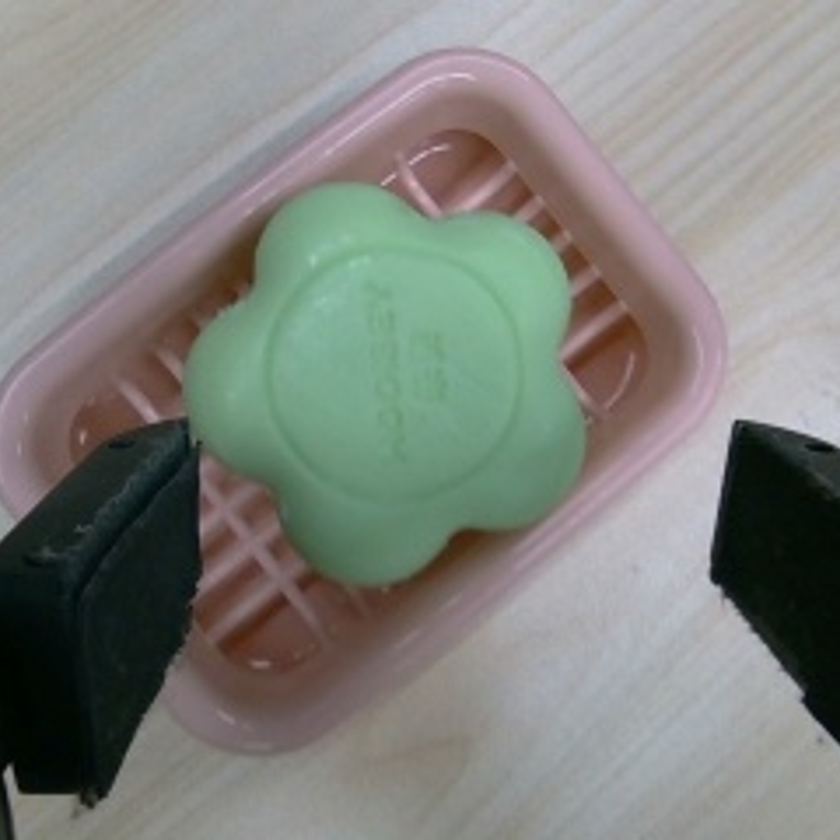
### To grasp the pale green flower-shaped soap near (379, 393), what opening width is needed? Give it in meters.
0.058 meters

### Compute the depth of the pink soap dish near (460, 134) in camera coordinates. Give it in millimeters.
155 millimeters

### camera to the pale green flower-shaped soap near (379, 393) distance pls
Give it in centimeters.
11.5 centimeters

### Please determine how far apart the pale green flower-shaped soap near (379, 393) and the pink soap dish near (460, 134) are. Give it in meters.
0.069 meters

